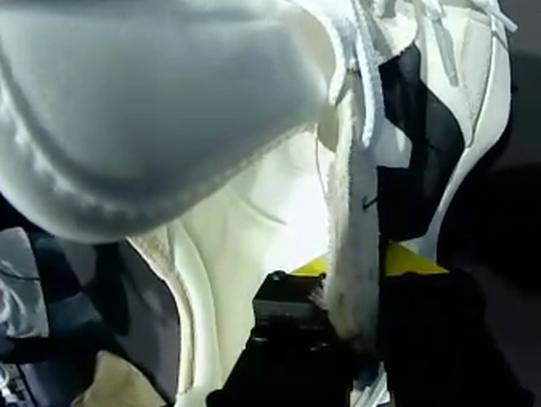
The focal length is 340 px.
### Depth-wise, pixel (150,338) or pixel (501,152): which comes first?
Pixel (501,152).

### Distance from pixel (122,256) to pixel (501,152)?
42.5 centimetres.

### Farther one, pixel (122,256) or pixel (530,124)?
Pixel (122,256).

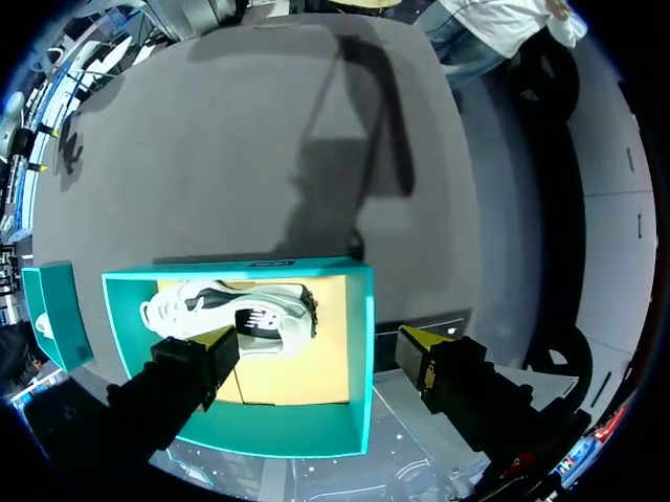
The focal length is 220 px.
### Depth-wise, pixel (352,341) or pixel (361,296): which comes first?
Pixel (361,296).

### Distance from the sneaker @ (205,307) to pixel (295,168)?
25.1 centimetres.

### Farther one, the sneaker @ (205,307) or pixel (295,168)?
Pixel (295,168).

